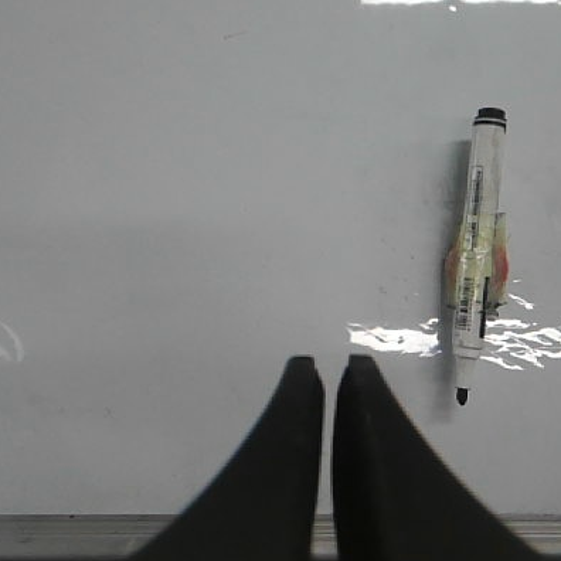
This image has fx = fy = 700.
From the camera, how far is the marker?
=> about 315 mm
left or right for the marker
=> right
